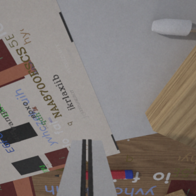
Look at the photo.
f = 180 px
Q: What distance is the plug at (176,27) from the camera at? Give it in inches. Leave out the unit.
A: 4.9
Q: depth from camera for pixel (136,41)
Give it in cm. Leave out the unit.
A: 13.8
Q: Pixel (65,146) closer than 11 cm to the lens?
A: no
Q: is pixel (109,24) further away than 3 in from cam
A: yes
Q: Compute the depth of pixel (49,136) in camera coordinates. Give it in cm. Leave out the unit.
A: 18.0
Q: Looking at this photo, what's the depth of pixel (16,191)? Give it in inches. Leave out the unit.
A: 8.8
